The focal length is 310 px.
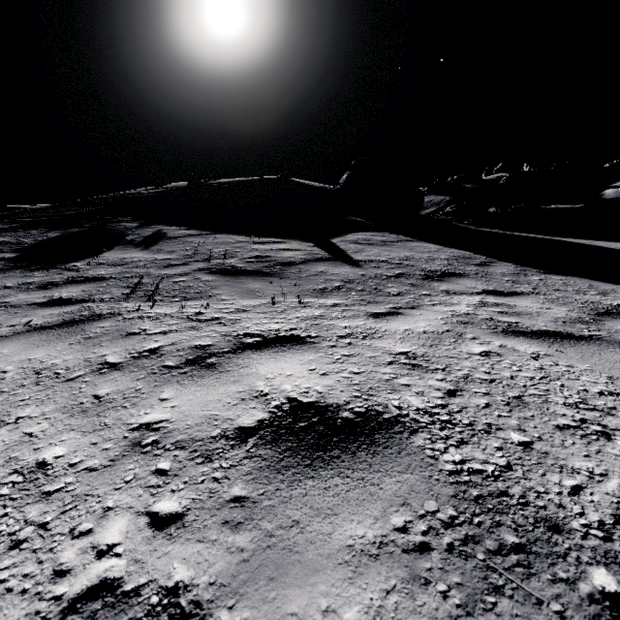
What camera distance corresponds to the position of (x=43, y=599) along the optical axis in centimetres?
77

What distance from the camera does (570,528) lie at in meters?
0.89

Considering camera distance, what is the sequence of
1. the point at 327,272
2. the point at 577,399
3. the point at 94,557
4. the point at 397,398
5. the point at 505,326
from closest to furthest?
1. the point at 94,557
2. the point at 397,398
3. the point at 577,399
4. the point at 505,326
5. the point at 327,272

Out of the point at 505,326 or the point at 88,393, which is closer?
the point at 88,393

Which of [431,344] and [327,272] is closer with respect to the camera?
[431,344]

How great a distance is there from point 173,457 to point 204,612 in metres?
0.54

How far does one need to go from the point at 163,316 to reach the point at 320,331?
1644mm

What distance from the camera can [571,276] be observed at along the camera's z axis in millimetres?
5426

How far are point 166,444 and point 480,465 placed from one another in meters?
1.19

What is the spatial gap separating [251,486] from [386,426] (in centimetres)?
57

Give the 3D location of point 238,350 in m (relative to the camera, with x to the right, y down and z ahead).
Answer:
(-0.48, 0.27, 2.08)

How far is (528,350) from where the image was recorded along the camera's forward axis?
7.33 feet

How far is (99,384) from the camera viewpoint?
5.86ft

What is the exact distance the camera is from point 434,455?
1134mm

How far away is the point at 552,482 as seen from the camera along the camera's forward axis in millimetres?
1032

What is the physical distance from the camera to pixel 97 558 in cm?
85

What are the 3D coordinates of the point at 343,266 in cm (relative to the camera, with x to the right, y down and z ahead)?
(59, -77, 552)

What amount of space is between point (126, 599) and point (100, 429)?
2.64ft

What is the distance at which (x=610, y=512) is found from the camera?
36.8 inches

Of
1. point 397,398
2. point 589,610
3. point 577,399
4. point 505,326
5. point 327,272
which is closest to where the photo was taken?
point 589,610

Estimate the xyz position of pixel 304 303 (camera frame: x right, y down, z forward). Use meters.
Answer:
(-0.06, -0.08, 3.70)

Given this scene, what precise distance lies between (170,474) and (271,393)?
21.6 inches
